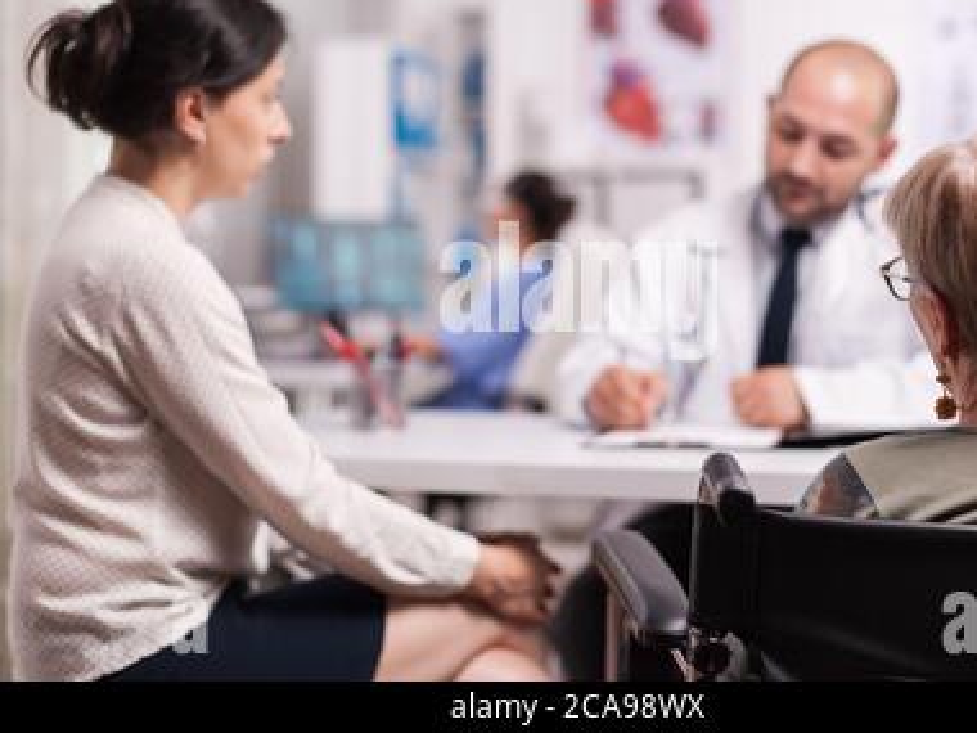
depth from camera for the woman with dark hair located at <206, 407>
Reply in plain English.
Maybe 2.24 metres.
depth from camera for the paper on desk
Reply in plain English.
Maybe 2.55 metres.
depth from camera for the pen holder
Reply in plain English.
Maybe 2.82 metres.
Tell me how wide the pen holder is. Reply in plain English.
Somewhere near 0.06 metres.
